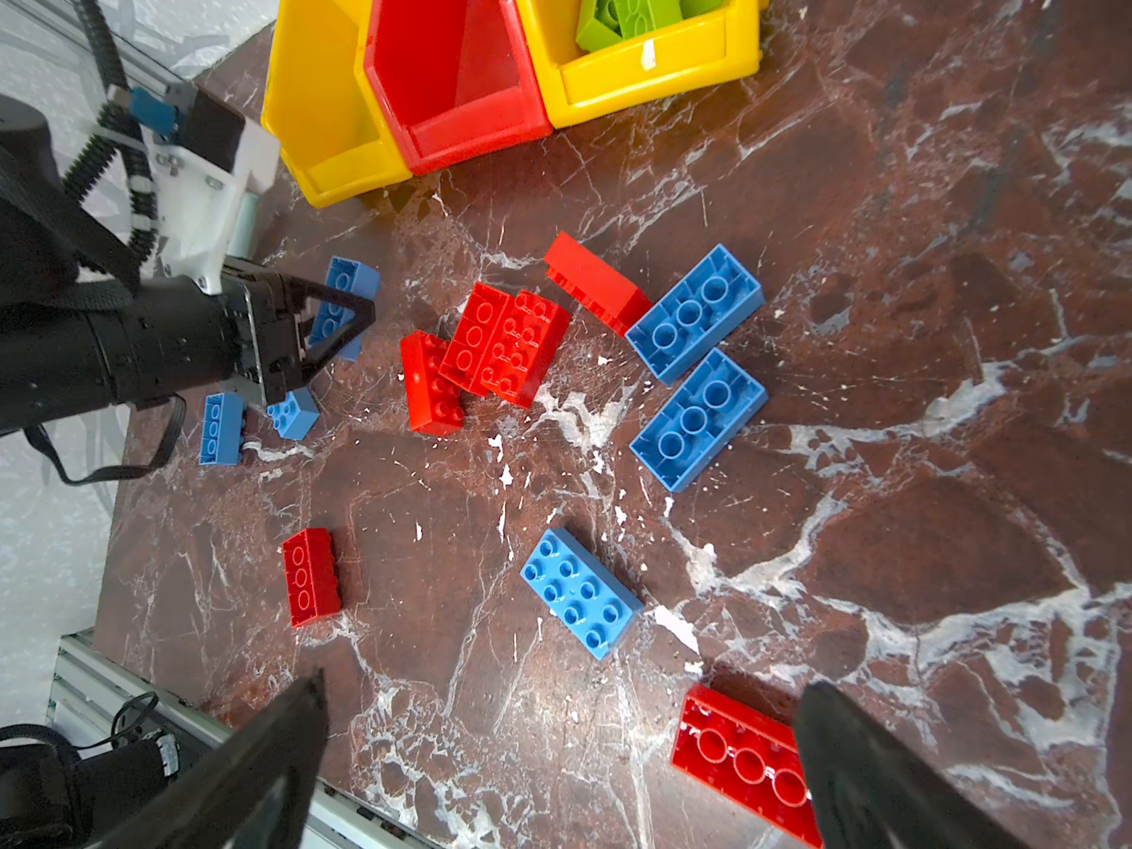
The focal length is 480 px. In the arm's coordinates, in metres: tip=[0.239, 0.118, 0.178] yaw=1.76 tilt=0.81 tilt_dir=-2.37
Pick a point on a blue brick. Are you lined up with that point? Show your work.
Blue brick: pixel (716, 296)
Going straight down, the gripper lands at: (725, 595)
Offset right in the picture ≈ 0.005 m
Offset up in the picture ≈ 0.144 m
Picture right, in the arm's axes = (cos(yaw), sin(yaw)) = (cos(1.76), sin(1.76)) = (-0.188, 0.982)
Picture up, in the arm's axes = (-sin(yaw), cos(yaw)) = (-0.982, -0.188)
Move = offset right × picture right + offset up × picture up = 0.005 × (-0.188, 0.982) + 0.144 × (-0.982, -0.188) = (-0.142, -0.022) m
Goal = tip + move = (0.239, 0.118) + (-0.142, -0.022) = (0.097, 0.096) m
Length of the move = √((-0.142)² + (-0.022)²) = 0.144 m
Lined up (within 0.02 m)? 0.144 ≥ 0.02, so no
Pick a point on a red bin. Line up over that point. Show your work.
Red bin: pixel (446, 54)
Going straight down, the gripper lands at: (725, 595)
Offset right in the picture ≈ -0.182 m
Offset up in the picture ≈ 0.366 m
Picture right, in the arm's axes = (cos(yaw), sin(yaw)) = (cos(1.76), sin(1.76)) = (-0.188, 0.982)
Picture up, in the arm's axes = (-sin(yaw), cos(yaw)) = (-0.982, -0.188)
Move = offset right × picture right + offset up × picture up = -0.182 × (-0.188, 0.982) + 0.366 × (-0.982, -0.188) = (-0.325, -0.248) m
Goal = tip + move = (0.239, 0.118) + (-0.325, -0.248) = (-0.086, -0.130) m
Length of the move = √((-0.325)² + (-0.248)²) = 0.409 m
Lined up before moving (within 0.02 m)? 0.409 ≥ 0.02, so no
